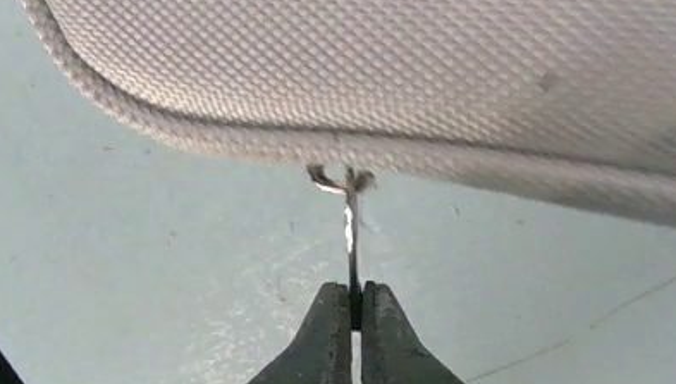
From where this photo was taken, how far away is the spot at pixel 257,248?
Answer:
0.263 m
i need the depth for the spot at pixel 465,367
Answer:
0.239 m
How far does the spot at pixel 668,121 lie from the point of view of this shot?
Answer:
0.091 m
Camera-to-spot at pixel 547,329 range?
Answer:
0.218 m
Does the spot at pixel 613,360 appear closer to the camera than the spot at pixel 26,219 in this picture? Yes or no?
Answer:
yes
Where along the depth axis is the spot at pixel 499,21, counting from the camera?
Answer:
0.095 m
What's the as-the-crow-flies distance from the spot at pixel 499,21 to the spot at pixel 547,329?
Answer:
0.145 m
